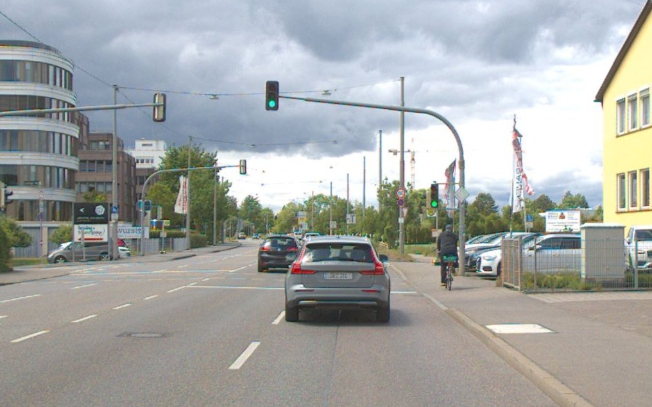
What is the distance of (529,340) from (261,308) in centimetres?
919

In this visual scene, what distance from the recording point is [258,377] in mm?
11590

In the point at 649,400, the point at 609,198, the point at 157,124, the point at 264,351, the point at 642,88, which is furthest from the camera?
the point at 609,198

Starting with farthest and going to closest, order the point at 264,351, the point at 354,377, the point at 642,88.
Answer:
the point at 642,88, the point at 264,351, the point at 354,377

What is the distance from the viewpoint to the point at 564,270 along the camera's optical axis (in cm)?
3317

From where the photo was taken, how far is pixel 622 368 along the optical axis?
438 inches

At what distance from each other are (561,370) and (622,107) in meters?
38.8

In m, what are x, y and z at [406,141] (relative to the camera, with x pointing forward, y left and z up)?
(63.26, -4.92, 3.61)

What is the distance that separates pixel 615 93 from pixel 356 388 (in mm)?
40232

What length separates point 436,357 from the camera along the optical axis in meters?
13.7

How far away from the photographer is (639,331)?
50.7ft

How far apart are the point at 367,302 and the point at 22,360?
599cm

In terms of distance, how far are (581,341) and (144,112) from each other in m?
25.7

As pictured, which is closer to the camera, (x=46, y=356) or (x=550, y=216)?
(x=46, y=356)

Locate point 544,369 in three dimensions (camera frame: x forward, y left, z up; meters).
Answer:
(11.31, -2.42, -1.75)

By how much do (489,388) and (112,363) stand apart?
4.80m

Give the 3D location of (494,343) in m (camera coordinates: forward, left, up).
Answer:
(14.17, -2.32, -1.84)

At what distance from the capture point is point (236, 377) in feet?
38.1

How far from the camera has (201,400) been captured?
9.86 m

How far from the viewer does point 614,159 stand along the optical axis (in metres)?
48.1

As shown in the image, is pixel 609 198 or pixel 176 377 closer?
pixel 176 377

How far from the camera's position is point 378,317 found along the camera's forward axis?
17.7 meters
